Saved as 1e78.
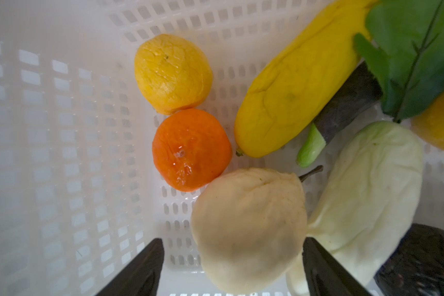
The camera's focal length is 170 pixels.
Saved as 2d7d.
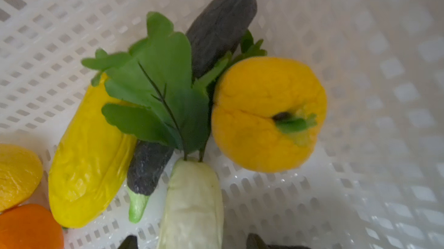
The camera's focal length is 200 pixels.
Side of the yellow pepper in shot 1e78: right.
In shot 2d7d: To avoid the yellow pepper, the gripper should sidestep right.
